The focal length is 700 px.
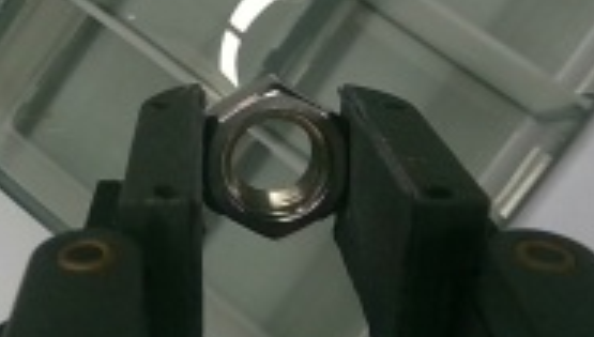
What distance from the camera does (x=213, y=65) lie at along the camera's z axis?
20.5 cm

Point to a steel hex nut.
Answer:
[274,162]

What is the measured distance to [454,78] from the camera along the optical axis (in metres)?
0.200

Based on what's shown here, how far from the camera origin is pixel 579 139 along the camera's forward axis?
19.7 cm

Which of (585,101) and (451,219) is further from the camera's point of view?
(585,101)

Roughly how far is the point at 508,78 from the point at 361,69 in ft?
0.130

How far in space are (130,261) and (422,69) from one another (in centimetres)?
14.9

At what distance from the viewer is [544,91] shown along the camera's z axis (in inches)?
7.38

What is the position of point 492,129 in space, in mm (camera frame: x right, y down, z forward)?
(53, -11, 199)

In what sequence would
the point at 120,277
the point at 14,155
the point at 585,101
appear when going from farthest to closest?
the point at 14,155
the point at 585,101
the point at 120,277

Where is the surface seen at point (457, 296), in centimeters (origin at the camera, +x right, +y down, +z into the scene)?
(1.6, 1.3, 7.3)

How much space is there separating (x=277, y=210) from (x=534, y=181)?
12.3cm

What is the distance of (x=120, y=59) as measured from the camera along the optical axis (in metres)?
0.208

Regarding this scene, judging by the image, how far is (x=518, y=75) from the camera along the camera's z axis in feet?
0.613

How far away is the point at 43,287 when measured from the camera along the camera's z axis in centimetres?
6.1

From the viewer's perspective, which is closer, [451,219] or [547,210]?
[451,219]

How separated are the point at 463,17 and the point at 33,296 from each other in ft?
0.540

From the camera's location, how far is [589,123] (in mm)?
198
